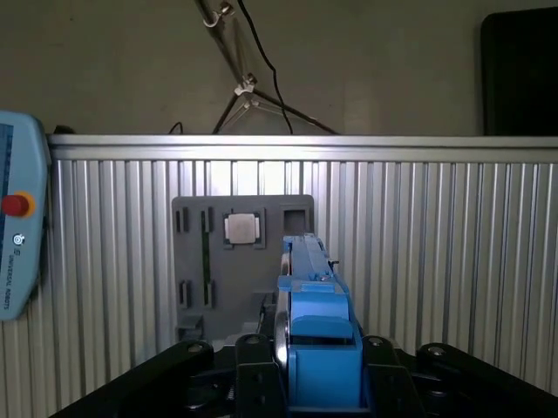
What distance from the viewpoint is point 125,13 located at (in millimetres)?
1309

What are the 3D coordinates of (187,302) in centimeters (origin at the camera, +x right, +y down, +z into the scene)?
(-12.8, 12.5, 48.5)

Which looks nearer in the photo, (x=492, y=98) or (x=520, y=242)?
(x=520, y=242)

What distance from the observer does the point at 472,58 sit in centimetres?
127.7

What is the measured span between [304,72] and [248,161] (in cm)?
91.7

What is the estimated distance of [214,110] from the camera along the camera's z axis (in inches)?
52.04

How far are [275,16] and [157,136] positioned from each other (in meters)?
1.011

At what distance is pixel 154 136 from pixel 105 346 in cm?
32.3

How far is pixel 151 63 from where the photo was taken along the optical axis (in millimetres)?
1318

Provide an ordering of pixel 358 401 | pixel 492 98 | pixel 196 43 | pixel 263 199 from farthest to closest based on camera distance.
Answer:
1. pixel 196 43
2. pixel 492 98
3. pixel 263 199
4. pixel 358 401

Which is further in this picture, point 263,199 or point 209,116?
point 209,116

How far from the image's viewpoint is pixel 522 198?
0.501 m

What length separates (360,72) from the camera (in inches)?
50.47

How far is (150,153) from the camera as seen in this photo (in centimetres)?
50.2

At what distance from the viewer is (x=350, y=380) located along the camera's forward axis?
10.5cm

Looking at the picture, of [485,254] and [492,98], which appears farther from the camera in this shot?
[492,98]

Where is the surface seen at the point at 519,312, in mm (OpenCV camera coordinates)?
(357, 146, 506)

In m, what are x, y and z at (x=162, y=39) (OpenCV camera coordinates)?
(-0.443, -0.668, 1.311)

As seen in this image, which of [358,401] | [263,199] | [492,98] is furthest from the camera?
[492,98]

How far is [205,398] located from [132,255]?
451 mm

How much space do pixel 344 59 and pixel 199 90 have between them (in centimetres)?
56.1

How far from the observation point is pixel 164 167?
503 millimetres

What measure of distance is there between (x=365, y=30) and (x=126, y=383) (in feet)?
4.702
